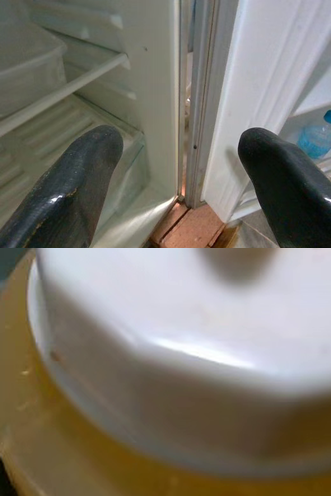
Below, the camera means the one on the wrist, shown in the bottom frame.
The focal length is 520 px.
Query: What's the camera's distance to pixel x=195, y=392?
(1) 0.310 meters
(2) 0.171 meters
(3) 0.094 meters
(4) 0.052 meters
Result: (4)
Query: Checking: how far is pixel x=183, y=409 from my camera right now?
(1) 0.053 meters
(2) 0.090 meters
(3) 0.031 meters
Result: (1)
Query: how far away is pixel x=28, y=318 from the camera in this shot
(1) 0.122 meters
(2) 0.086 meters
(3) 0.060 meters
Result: (3)
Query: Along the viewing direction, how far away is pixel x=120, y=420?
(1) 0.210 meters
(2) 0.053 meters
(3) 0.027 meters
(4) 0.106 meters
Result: (2)
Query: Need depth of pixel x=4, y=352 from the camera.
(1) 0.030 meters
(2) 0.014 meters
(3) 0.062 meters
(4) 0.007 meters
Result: (3)
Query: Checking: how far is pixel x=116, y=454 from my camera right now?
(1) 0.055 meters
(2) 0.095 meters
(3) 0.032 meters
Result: (1)
